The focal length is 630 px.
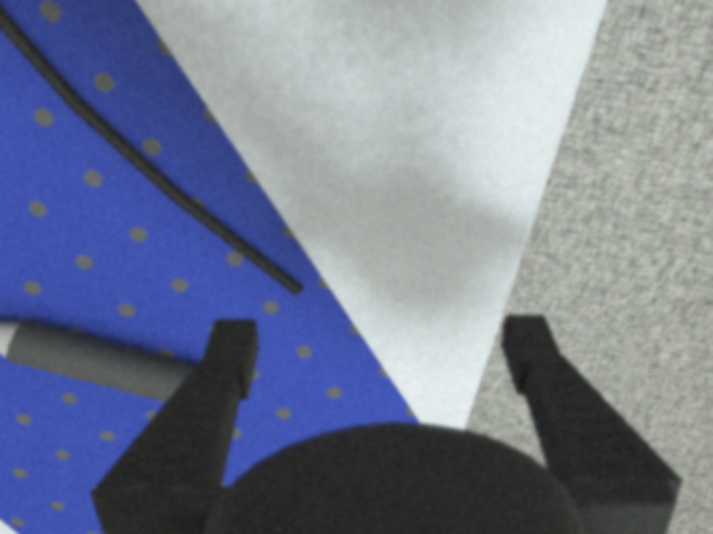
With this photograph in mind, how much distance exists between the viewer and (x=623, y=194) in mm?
934

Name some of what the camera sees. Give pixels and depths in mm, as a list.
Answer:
- marker [80,357]: 266 mm

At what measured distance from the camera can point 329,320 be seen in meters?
0.273

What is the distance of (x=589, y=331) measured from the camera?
1.074 metres

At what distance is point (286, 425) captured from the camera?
30.7 cm

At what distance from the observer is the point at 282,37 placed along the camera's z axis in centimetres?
21.0

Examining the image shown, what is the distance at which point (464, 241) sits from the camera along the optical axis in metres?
0.251
